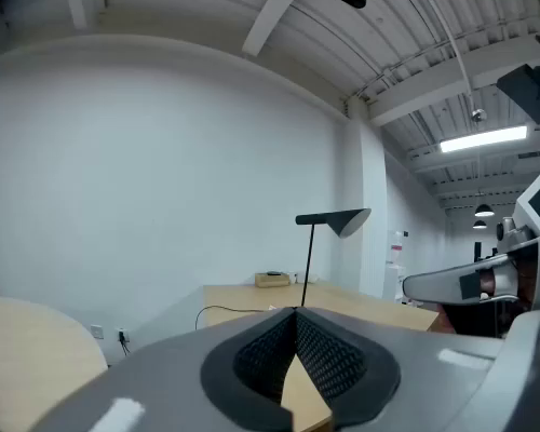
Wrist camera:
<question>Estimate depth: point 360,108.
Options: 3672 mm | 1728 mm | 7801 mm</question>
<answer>1728 mm</answer>
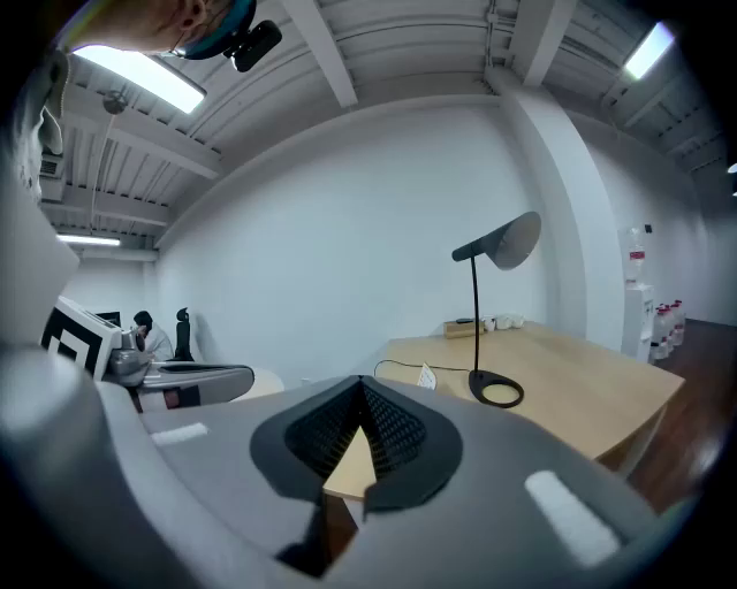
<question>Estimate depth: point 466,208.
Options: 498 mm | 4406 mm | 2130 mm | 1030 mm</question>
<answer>1030 mm</answer>
